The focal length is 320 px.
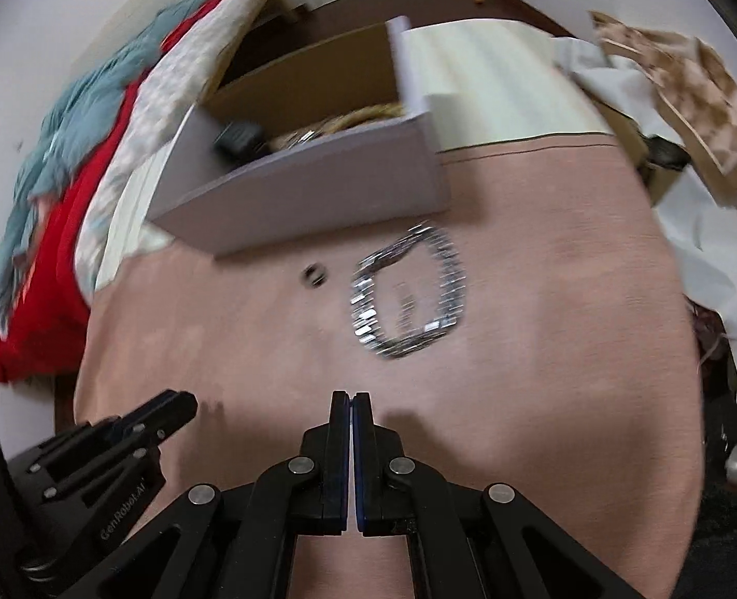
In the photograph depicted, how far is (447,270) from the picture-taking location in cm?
16.2

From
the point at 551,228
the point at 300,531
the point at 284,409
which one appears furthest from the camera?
the point at 284,409

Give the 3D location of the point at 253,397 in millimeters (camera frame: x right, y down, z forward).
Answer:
(-69, 59, 179)

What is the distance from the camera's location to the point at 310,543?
0.452ft

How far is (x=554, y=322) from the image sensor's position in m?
0.135

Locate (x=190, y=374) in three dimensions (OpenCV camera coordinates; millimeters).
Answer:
(-129, 53, 203)

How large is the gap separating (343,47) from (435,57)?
103mm

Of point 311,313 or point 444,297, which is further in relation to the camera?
point 311,313

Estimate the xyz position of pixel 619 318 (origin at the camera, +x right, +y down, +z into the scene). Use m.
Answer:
(0.126, 0.007, 0.123)

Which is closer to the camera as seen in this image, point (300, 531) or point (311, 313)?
point (300, 531)

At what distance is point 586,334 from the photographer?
0.128 meters

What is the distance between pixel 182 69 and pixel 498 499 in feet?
2.866

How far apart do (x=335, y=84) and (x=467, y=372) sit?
218mm

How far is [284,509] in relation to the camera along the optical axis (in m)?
0.058

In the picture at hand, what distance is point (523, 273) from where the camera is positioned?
0.148 m

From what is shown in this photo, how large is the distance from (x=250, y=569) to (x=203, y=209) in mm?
177

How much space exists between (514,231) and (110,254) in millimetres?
454

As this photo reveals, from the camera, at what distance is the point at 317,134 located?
0.229m

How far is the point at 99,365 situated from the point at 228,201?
0.273 metres

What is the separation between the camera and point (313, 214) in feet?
0.586

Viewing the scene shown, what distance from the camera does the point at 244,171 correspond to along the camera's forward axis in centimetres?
13.7

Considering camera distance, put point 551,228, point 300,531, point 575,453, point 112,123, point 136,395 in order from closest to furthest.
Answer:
point 300,531
point 575,453
point 551,228
point 136,395
point 112,123
